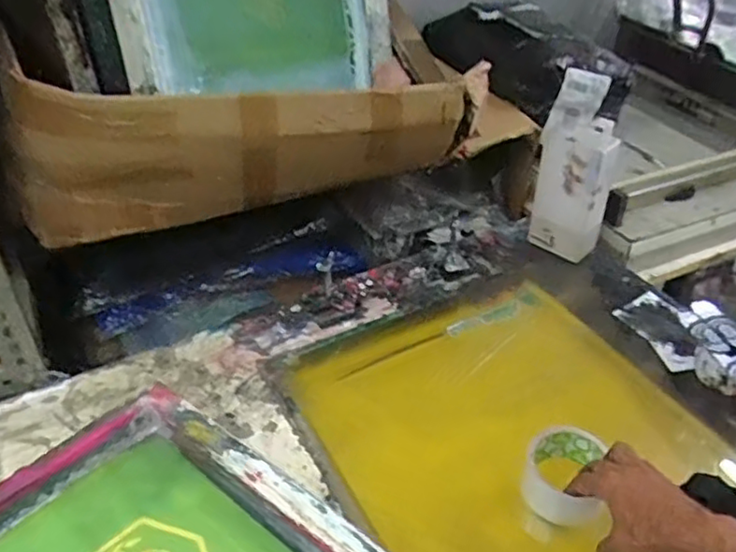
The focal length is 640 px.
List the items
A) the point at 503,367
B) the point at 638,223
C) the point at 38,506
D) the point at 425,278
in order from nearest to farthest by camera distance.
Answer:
the point at 38,506 < the point at 503,367 < the point at 425,278 < the point at 638,223

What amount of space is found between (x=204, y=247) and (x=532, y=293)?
0.554m

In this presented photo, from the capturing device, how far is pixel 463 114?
87.6 cm

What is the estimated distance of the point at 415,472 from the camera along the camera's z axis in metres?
0.747

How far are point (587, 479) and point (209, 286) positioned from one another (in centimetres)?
74.2

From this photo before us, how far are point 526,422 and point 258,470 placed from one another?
339 millimetres

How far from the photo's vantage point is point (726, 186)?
3.654 feet

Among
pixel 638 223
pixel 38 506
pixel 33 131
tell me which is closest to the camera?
pixel 38 506

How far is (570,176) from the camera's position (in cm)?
90.8

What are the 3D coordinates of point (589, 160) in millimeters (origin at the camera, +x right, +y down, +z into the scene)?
(311, -162, 896)

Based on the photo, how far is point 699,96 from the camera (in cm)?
129.0

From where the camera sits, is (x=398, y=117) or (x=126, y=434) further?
(x=398, y=117)

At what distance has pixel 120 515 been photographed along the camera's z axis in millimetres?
676

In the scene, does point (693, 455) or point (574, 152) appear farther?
point (574, 152)

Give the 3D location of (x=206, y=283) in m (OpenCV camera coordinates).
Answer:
(-0.277, 0.013, 1.124)

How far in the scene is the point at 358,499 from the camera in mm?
714

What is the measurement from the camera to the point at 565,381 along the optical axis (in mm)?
847

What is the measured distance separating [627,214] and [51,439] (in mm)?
902

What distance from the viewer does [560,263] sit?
3.314ft

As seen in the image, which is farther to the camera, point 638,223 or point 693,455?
point 638,223

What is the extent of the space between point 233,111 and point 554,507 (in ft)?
1.846

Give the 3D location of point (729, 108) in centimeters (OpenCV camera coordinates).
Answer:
(69.6, -32.2, 121.7)

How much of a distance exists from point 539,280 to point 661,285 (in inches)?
10.24
